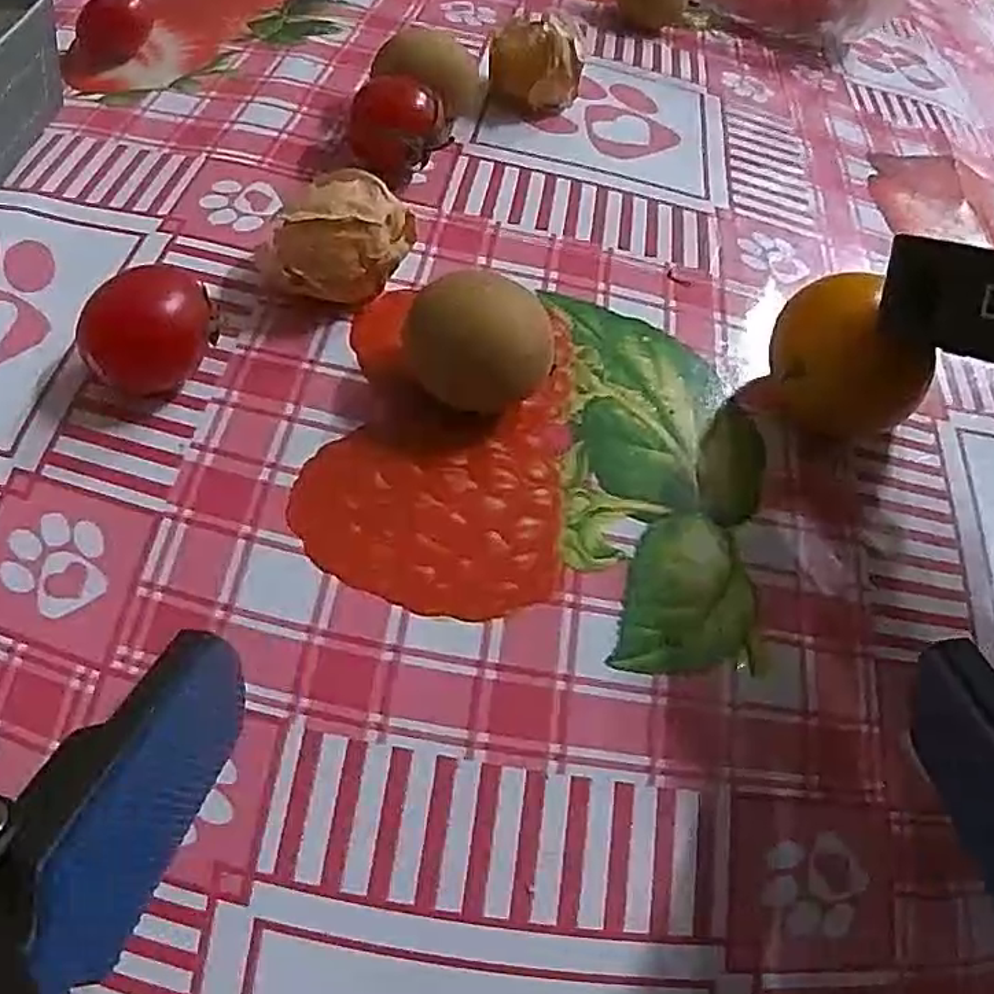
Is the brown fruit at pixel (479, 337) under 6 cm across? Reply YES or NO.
YES
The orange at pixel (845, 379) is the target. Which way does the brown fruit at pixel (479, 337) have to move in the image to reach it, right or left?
right
